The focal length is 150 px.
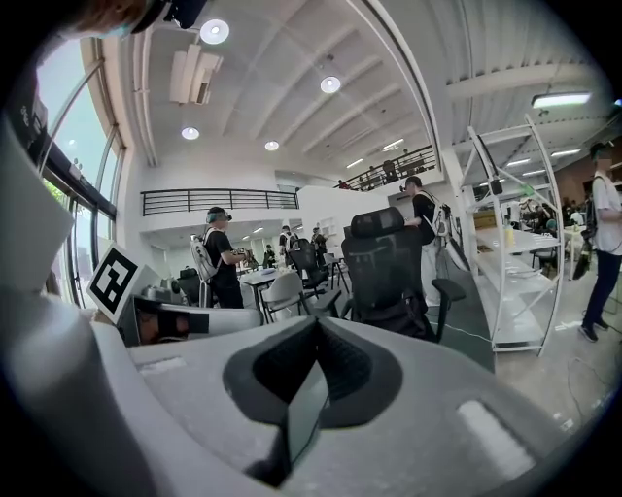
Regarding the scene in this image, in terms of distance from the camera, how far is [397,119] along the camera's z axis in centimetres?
473.6

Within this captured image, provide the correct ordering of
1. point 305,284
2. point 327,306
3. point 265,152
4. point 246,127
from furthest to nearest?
point 265,152
point 246,127
point 305,284
point 327,306

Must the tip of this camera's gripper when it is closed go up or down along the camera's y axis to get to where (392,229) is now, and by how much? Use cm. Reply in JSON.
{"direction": "up", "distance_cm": 14.2}

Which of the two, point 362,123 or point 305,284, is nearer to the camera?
point 305,284

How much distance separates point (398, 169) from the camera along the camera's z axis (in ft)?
15.641

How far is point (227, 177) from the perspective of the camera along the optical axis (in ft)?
16.555

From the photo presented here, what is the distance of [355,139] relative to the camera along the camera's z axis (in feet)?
19.752

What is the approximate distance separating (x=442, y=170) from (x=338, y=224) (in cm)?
365.6

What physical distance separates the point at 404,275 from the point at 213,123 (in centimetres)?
691.2

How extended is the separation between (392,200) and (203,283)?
5984mm

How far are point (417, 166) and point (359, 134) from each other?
3137 millimetres

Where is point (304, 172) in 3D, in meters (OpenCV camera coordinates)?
(-0.483, -3.586, 7.024)

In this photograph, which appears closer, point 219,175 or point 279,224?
point 219,175

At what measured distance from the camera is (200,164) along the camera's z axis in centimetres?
438.4

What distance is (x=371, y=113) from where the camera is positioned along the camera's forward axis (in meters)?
4.562

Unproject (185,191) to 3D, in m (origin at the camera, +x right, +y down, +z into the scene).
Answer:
(-4.551, -1.812, 4.052)

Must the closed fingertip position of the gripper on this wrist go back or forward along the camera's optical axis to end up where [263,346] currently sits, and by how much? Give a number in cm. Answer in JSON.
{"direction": "back", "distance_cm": 4.2}

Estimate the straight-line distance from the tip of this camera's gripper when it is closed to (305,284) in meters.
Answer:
2.540

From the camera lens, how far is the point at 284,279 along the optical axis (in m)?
1.531

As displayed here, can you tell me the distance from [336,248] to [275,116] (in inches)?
219.05

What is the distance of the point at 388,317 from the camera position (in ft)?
2.230

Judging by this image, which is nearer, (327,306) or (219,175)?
(327,306)

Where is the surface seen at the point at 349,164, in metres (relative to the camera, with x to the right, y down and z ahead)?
(2.046, -4.579, 7.869)

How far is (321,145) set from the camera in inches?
252.83

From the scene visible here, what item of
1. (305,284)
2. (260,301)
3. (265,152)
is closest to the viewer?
(260,301)

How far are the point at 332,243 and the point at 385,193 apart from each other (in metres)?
2.727

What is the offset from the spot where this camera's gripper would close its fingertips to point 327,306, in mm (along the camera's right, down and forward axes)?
(66, 240, 540)
